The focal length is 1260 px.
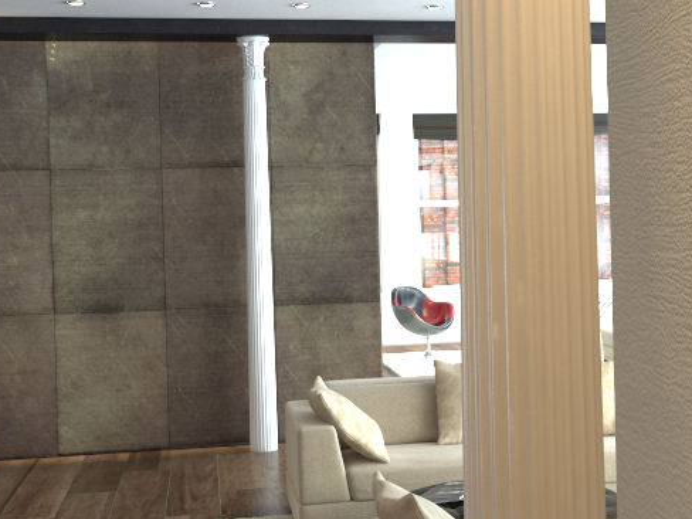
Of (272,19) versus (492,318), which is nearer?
(492,318)

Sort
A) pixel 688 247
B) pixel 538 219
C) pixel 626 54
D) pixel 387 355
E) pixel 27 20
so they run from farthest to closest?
pixel 387 355 > pixel 27 20 > pixel 626 54 > pixel 688 247 > pixel 538 219

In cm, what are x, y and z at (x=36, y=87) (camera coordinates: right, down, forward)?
(-214, -120, 899)

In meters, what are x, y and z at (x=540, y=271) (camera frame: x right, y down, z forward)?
(0.22, 0.01, 1.43)

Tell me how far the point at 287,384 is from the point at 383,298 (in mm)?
6993

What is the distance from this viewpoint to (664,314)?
1796 mm

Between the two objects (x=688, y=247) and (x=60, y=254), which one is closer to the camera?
(x=688, y=247)

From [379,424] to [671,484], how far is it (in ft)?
16.4

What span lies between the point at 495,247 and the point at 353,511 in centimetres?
493

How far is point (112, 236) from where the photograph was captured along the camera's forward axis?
907cm

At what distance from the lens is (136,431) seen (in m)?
9.12

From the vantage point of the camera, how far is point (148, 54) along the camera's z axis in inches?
357

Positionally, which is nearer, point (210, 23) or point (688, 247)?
point (688, 247)

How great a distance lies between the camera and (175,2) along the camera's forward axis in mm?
8043

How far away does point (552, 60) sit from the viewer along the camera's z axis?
1433 mm

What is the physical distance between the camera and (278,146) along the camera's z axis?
919 centimetres

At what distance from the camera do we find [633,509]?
196cm

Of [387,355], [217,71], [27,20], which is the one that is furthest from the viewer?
[387,355]

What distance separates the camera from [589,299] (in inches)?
57.5

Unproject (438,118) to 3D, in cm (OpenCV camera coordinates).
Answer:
(122, -185, 1643)

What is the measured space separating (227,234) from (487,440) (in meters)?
7.77

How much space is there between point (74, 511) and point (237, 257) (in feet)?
8.12

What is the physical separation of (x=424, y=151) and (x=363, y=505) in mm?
10689
